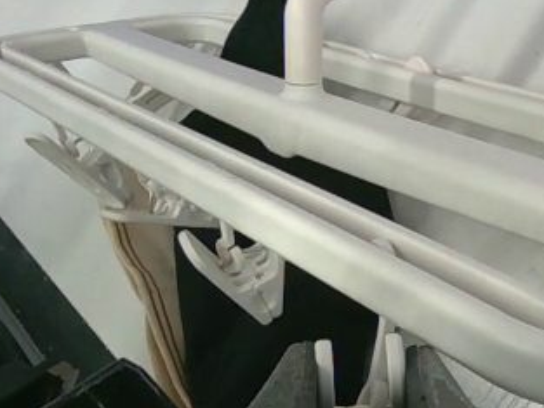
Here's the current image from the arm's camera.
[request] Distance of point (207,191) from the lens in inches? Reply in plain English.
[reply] Point (207,191) sits 7.9 inches from the camera.
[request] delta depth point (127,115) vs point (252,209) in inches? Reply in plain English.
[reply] The additional distance from the camera to point (127,115), beyond point (252,209), is 2.9 inches.
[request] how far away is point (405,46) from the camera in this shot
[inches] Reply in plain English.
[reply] Measured from the camera, point (405,46) is 13.6 inches away.
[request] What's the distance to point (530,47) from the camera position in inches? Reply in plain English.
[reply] Point (530,47) has a depth from the camera of 11.9 inches.
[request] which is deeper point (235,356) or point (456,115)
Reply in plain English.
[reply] From the camera's viewpoint, the farther of point (235,356) and point (456,115) is point (235,356).
